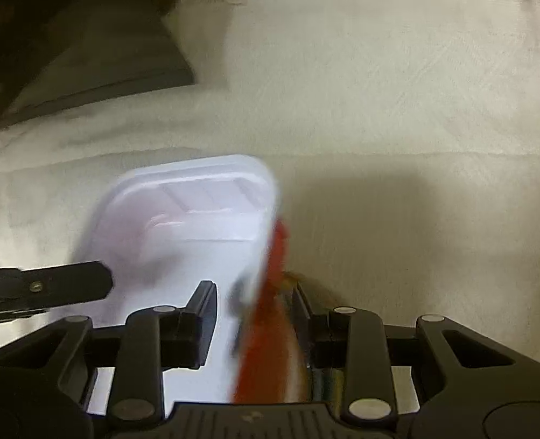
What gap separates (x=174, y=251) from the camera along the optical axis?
0.194 metres

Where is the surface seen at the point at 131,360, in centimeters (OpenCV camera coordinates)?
(-2.7, 2.8, 7.2)

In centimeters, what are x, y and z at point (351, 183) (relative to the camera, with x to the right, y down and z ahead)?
(6.7, -2.9, 32.6)

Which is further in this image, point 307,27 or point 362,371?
point 307,27

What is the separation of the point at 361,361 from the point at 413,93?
0.293m

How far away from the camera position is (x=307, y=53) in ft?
1.108

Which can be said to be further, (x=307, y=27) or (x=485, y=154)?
(x=307, y=27)

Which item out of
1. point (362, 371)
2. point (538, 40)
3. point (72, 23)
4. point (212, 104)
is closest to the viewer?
point (362, 371)

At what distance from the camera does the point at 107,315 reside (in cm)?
18.6

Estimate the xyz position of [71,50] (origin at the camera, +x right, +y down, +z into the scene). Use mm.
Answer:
(-196, -166, 340)

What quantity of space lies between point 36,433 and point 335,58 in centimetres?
34.5

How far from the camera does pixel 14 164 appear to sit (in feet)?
1.570

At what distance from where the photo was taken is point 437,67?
0.301 metres

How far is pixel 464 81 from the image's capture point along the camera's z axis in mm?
297

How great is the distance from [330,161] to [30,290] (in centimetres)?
25.8

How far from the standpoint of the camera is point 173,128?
0.389 metres

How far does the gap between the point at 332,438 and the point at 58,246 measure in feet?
1.382

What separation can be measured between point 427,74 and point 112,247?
0.277 m

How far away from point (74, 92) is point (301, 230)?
298 millimetres

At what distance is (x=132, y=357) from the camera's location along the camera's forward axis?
2.87 inches

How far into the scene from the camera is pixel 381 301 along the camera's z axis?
0.910ft

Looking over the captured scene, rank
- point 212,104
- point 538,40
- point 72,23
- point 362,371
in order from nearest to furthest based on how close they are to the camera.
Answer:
point 362,371 → point 538,40 → point 72,23 → point 212,104
